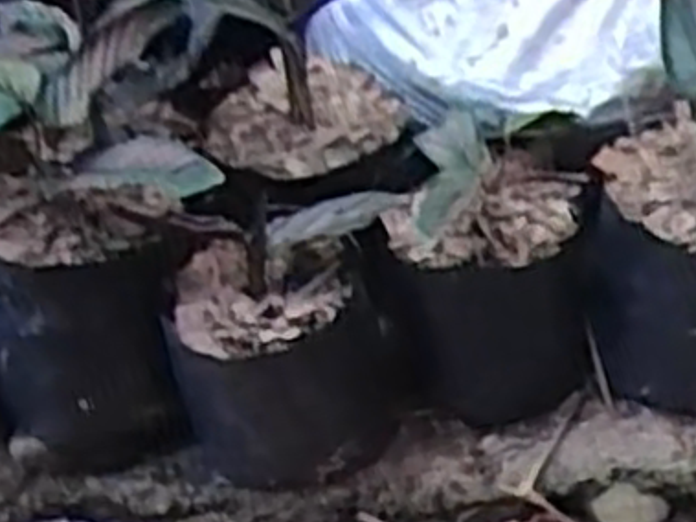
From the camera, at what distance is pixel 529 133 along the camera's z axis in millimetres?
990

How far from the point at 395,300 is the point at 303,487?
0.163m

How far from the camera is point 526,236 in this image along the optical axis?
91.0cm

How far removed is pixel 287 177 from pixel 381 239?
11.1 cm

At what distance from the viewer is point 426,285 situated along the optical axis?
91.3cm

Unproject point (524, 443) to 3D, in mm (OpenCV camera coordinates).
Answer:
(134, 139, 963)

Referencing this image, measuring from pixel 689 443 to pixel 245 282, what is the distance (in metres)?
0.354

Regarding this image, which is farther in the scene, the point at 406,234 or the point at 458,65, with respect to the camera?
the point at 458,65

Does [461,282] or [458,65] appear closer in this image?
[461,282]

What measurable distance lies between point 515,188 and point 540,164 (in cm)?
5.2

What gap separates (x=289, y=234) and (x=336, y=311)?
66 millimetres

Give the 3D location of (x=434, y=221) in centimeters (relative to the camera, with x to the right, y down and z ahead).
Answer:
(6.1, -2.7, 90.1)

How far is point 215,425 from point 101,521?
0.466ft

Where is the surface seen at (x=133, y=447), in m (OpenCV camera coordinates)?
(-0.163, 0.142, 0.974)

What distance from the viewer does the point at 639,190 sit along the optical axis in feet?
3.022

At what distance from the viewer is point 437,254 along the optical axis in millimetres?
909

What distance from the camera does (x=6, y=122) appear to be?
887 millimetres

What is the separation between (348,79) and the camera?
3.425 feet

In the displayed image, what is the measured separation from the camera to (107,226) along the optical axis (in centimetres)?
89.2

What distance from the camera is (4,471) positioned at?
38.77 inches
